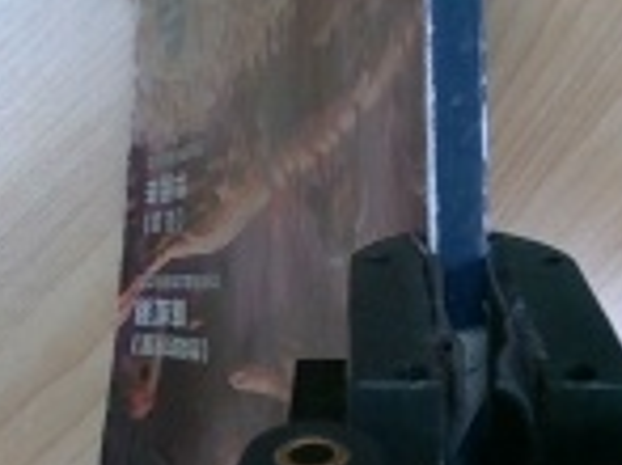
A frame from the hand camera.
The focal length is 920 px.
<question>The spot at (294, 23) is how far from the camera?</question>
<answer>180 millimeters</answer>
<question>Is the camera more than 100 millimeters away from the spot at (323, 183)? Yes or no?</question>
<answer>yes</answer>
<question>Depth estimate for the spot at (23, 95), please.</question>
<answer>270 millimeters</answer>
